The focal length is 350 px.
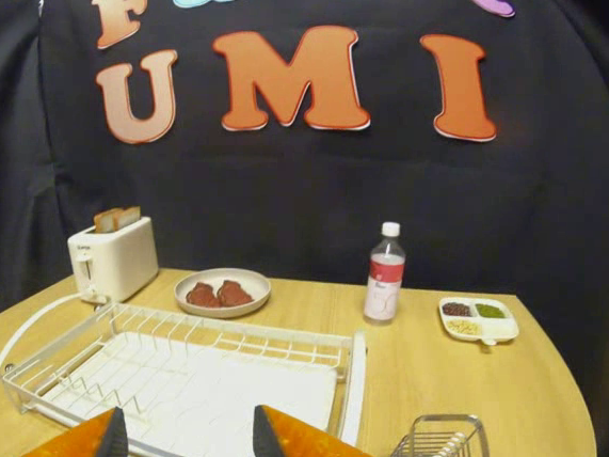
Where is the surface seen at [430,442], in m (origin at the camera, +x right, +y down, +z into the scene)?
(0.155, 0.233, 0.280)

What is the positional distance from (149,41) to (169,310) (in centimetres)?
80.4

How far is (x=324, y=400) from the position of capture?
369mm

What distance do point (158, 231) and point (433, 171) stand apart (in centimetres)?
71.7

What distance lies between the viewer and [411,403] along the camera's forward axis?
1.226 ft

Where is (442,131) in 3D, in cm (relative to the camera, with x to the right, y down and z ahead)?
(32.0, -24.3, 70.6)

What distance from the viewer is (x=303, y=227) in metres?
0.81

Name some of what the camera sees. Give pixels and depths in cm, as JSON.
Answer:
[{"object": "rack", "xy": [186, 382], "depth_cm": 37.4}, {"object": "tabletop", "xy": [451, 375], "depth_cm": 42.8}]

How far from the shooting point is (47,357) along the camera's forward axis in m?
0.33

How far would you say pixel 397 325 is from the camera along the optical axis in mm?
571

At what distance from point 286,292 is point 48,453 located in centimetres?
62.5

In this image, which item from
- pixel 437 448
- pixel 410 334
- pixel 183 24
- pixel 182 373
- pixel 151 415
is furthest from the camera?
pixel 183 24

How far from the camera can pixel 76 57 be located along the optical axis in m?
0.80

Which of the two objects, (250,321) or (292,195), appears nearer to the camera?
(250,321)

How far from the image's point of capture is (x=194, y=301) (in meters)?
0.59

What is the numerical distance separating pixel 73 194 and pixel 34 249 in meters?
0.23

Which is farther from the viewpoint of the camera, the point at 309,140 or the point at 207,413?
the point at 309,140

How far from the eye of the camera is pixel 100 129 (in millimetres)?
846
